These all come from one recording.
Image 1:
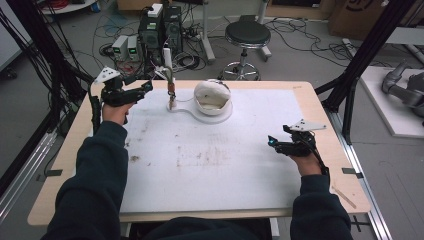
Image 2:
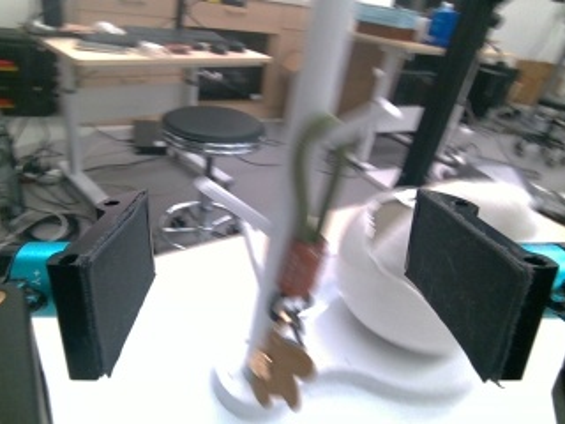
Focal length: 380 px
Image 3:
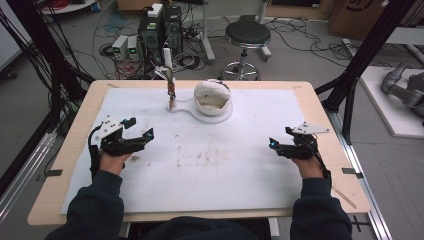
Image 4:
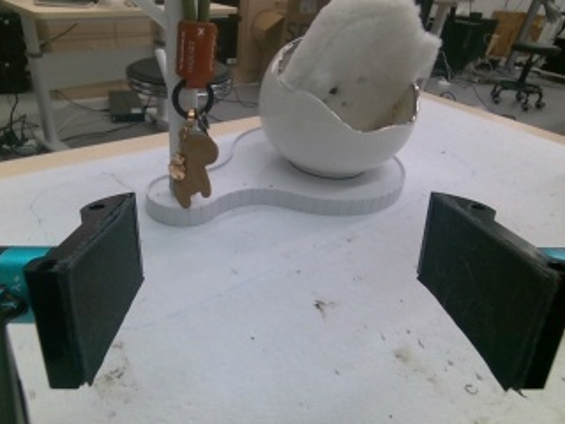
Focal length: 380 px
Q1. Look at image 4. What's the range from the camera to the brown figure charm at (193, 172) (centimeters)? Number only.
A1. 26

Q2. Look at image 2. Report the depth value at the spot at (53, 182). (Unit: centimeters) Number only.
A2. 159

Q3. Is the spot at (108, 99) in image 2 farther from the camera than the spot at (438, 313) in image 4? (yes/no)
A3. Yes.

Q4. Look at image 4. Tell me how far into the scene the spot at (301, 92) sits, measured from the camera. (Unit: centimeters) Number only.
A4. 29

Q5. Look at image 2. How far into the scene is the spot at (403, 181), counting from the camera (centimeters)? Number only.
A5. 149

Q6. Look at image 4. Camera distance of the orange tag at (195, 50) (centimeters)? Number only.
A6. 22

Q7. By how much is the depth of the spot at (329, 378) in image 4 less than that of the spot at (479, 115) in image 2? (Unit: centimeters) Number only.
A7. 356

